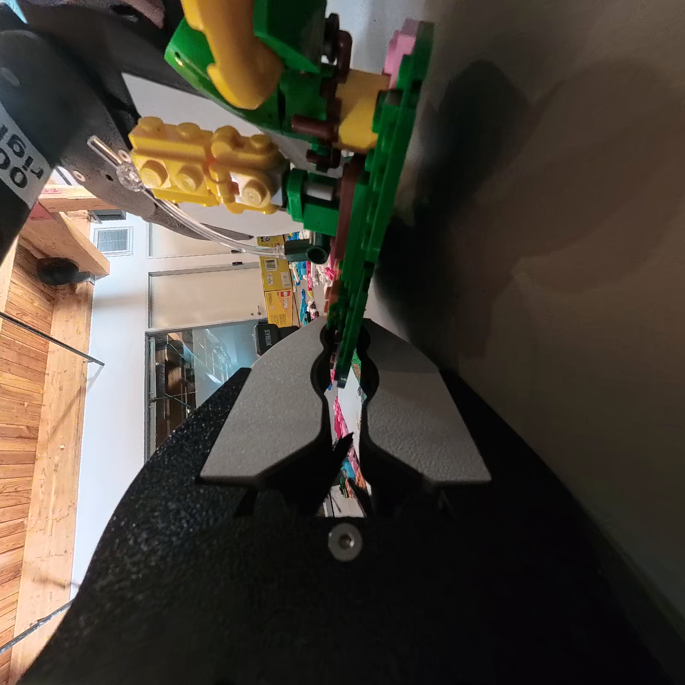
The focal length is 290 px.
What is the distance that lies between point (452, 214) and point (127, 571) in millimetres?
111

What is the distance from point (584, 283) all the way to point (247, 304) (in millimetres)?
4660

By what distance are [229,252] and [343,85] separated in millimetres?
5058

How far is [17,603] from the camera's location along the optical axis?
2717 millimetres

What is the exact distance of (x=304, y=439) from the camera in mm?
72

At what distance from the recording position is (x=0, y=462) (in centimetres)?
275.4

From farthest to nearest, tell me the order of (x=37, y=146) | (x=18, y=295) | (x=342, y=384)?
(x=18, y=295), (x=37, y=146), (x=342, y=384)

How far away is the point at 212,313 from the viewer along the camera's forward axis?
4.261m

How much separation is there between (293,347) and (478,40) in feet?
0.317

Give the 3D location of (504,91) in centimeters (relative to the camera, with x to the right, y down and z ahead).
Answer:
(3.6, -5.6, 6.4)

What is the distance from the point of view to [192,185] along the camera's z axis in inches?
2.93

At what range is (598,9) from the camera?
0.046 meters

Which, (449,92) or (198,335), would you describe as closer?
(449,92)

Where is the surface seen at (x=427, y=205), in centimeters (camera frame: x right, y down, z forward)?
(2.9, -4.7, 9.9)

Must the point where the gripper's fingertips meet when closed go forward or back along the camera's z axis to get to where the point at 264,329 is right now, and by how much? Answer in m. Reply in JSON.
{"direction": "forward", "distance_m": 3.630}

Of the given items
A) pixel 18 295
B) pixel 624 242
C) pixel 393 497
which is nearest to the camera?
pixel 624 242

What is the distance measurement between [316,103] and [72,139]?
0.466 ft

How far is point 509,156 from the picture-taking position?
6.5 cm

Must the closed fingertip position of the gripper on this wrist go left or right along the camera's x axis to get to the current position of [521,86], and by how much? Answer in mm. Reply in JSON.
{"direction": "right", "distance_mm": 37}

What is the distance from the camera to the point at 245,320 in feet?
13.788

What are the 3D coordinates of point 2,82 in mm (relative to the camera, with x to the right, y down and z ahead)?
(-138, -106, 117)

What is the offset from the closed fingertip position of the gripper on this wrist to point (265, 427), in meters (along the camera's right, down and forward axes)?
(-0.021, 0.032, -0.069)

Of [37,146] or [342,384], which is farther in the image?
[37,146]

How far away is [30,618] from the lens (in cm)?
270.1

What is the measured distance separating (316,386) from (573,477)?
68 millimetres

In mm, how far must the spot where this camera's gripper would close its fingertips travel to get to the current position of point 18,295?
4785

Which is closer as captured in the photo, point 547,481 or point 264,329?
point 547,481
